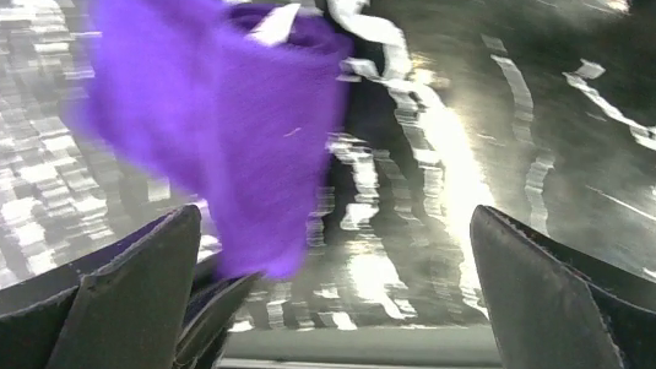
I need to move sideways to line up with the plain deep purple cloth towel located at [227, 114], and the move is 5.5 cm left.
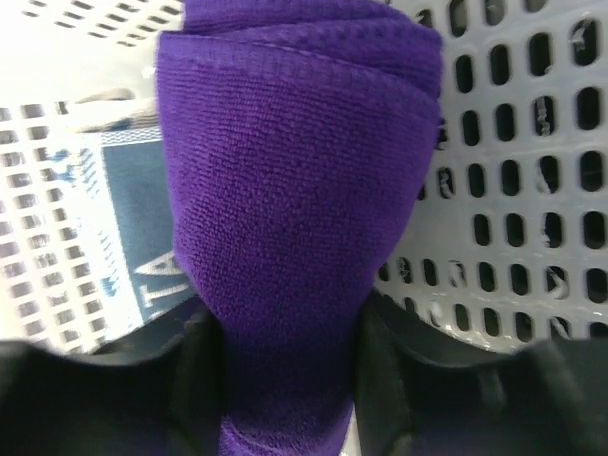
I need to move sideways to line up with the plain deep purple cloth towel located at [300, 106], and the move is 0.3 cm right.
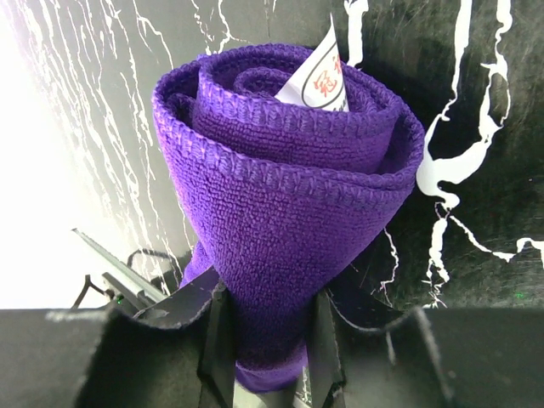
I need to move sideways to line up with the white label, and the move is 1.4 cm right.
